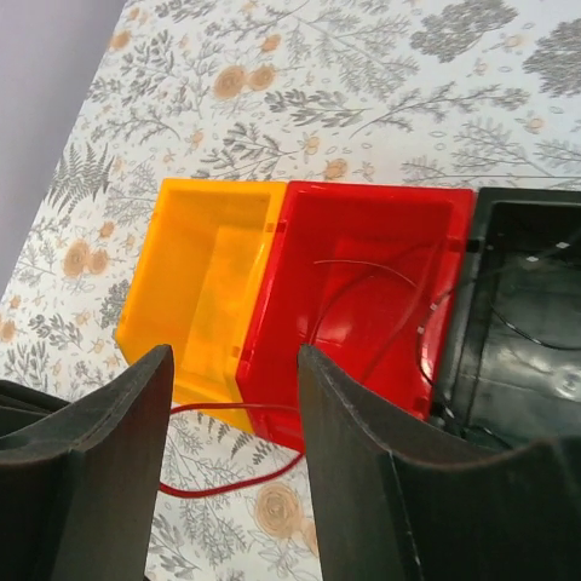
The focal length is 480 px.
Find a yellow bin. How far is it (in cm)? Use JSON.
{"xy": [191, 299], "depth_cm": 43.6}
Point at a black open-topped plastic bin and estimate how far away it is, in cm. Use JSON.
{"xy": [522, 375], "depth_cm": 29.3}
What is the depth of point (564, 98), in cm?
32.0
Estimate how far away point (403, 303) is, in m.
0.343
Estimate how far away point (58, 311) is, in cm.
55.7
